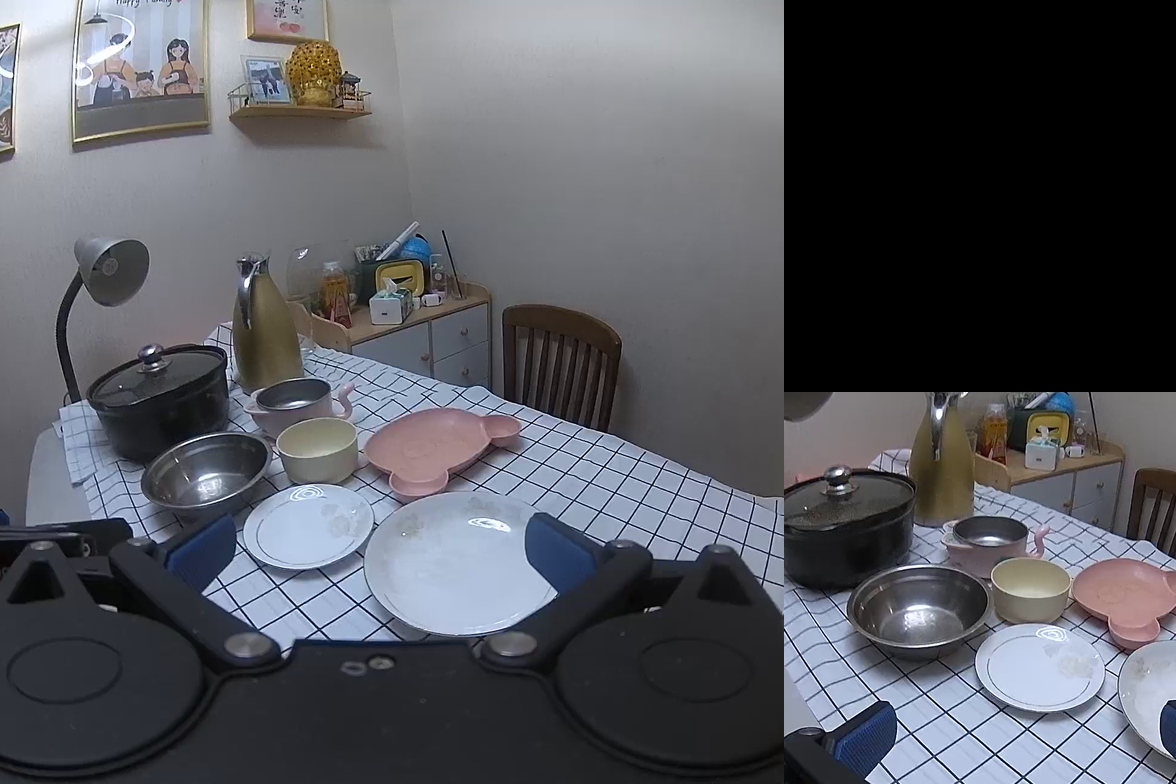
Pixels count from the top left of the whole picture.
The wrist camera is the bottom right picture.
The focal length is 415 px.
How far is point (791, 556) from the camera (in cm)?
55.1
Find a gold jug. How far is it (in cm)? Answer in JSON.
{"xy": [943, 464], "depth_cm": 75.9}
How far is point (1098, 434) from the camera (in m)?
1.429
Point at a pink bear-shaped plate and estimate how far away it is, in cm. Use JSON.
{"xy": [1131, 594], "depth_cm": 65.9}
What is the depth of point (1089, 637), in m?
0.562
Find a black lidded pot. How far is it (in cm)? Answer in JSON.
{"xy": [840, 527], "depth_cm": 52.6}
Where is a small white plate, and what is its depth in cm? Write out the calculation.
Position in the image: (1040, 666)
Edges: (975, 655), (1103, 681)
Apparent span = sqrt((1103 - 975)**2 + (681 - 655)**2) = 131 px
True span ~ 15.7 cm
Depth = focal length * true span / apparent span = 415 * 15.7 / 131 = 49.7 cm
